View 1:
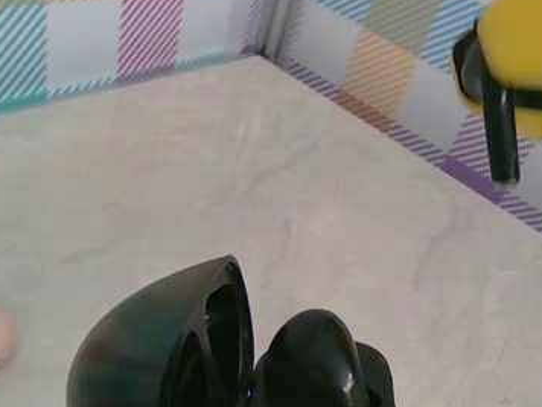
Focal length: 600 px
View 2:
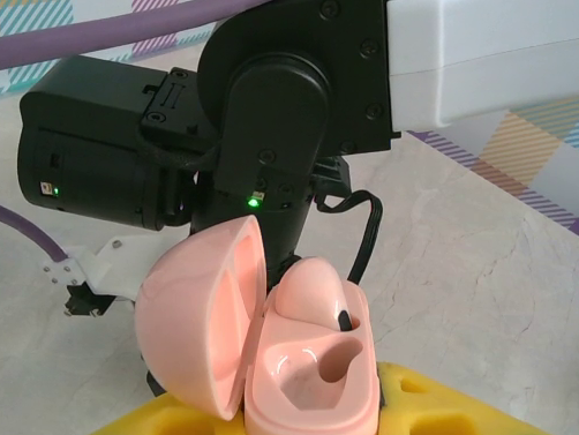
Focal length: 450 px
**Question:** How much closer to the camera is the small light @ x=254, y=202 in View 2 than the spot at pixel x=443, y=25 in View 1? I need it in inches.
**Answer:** 20.5in.

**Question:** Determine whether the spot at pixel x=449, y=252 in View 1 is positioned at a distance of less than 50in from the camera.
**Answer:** Yep.

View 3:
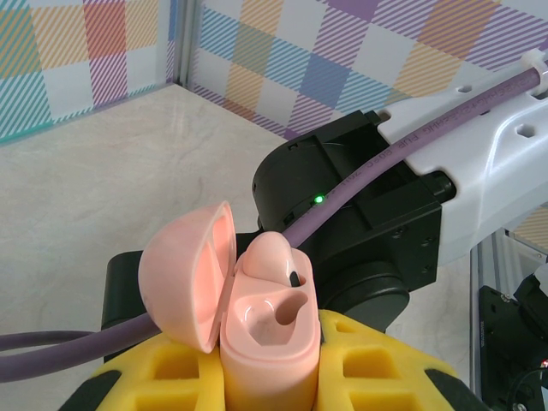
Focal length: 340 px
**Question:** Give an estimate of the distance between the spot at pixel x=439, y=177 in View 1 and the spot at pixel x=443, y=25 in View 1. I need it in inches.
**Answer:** 7.3in.

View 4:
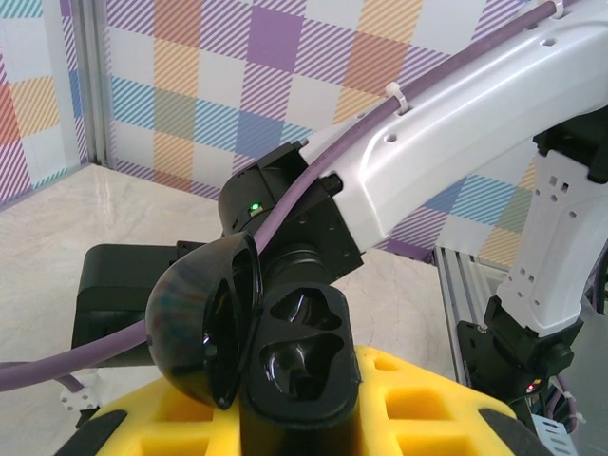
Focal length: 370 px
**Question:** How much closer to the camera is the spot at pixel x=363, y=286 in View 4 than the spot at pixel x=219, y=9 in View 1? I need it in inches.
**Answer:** 6.5in.

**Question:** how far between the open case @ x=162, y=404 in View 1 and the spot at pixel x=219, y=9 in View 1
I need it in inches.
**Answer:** 29.8in.

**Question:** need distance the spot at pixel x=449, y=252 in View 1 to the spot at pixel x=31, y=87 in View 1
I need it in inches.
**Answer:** 17.1in.

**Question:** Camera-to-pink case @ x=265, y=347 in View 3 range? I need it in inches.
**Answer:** 2.5in.

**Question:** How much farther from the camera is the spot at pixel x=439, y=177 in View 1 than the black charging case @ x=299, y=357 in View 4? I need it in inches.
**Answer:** 23.6in.

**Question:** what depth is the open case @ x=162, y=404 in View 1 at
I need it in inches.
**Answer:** 2.2in.

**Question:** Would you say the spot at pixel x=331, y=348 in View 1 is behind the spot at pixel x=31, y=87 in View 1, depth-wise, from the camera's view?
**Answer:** Nope.

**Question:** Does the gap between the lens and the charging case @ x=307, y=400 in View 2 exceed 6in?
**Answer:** Nope.

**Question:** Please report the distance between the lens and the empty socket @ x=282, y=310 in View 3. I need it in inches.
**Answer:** 3.1in.

